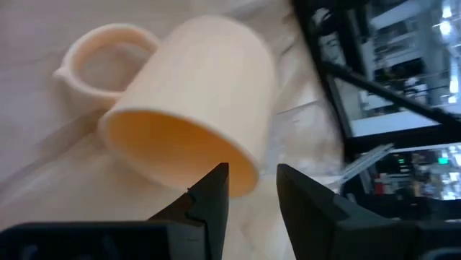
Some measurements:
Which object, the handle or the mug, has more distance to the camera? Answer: the handle
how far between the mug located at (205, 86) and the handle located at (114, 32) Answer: ~3.1 inches
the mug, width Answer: ~4.5 inches
